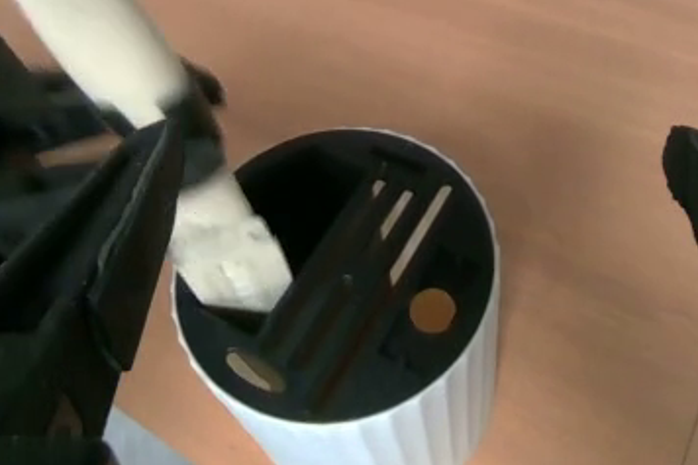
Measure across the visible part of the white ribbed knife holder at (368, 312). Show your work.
True span: about 13.7 cm
Opposite edges: (175, 312), (497, 312)
Apparent span = 497 - 175 = 322 px
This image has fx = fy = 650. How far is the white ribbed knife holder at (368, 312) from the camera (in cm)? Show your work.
Depth = focal length * true span / apparent span = 650 * 13.7 / 322 = 27.7 cm
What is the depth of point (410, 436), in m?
0.28
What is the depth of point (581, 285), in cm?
48.9
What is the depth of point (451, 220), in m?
0.29
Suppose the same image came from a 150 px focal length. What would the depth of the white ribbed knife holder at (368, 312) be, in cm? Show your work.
Depth = focal length * true span / apparent span = 150 * 13.7 / 322 = 6.4 cm
